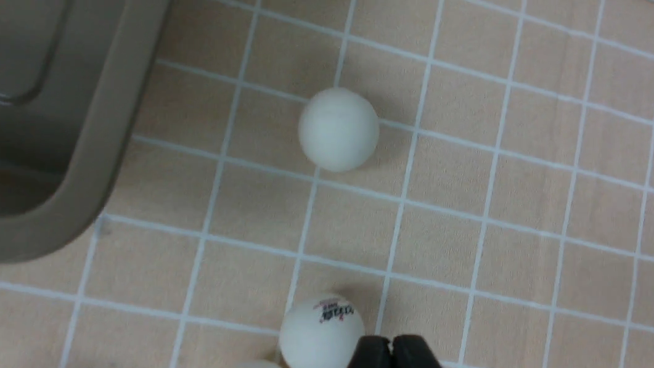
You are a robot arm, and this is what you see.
What would you say the width of the ball near (339, 122) is?
Answer: 3.8 cm.
please estimate depth for the ball near (339, 122)
Answer: 25.8 cm.
